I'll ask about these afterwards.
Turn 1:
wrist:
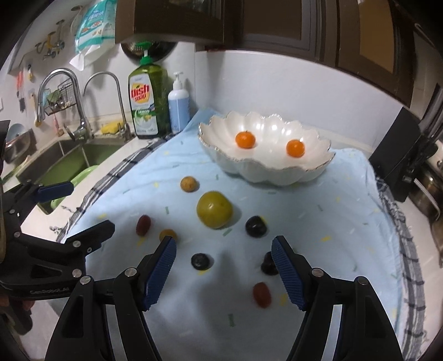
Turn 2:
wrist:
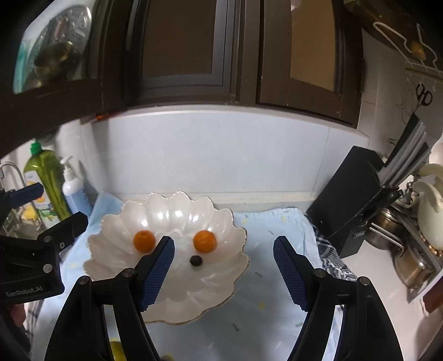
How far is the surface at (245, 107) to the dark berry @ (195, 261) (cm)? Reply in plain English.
The direct distance between the surface at (245, 107) and the dark berry @ (195, 261) works out to 34.0cm.
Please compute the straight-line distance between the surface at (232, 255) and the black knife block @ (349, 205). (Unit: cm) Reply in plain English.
Straight-line distance, the surface at (232, 255) to the black knife block @ (349, 205): 24.5cm.
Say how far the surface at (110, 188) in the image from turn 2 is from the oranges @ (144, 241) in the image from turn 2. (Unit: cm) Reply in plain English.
Measured point to point, the surface at (110, 188) in the image from turn 2 and the oranges @ (144, 241) in the image from turn 2 are 18.4cm apart.
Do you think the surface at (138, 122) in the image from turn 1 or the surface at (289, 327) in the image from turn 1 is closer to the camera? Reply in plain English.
Comparing the surface at (138, 122) in the image from turn 1 and the surface at (289, 327) in the image from turn 1, the smaller distance from the camera belongs to the surface at (289, 327) in the image from turn 1.
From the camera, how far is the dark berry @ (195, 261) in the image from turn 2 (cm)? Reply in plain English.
Measured from the camera, the dark berry @ (195, 261) in the image from turn 2 is 28.2cm away.
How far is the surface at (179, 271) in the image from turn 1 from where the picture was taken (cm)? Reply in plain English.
The surface at (179, 271) in the image from turn 1 sits 17.6cm from the camera.
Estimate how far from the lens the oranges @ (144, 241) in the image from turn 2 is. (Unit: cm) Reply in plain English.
From where the picture was taken, the oranges @ (144, 241) in the image from turn 2 is about 28.6cm away.
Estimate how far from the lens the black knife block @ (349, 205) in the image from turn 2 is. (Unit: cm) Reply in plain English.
The image puts the black knife block @ (349, 205) in the image from turn 2 at a depth of 27.0cm.
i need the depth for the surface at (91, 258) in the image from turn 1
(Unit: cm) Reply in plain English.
From where the picture was taken, the surface at (91, 258) in the image from turn 1 is about 16.8cm away.
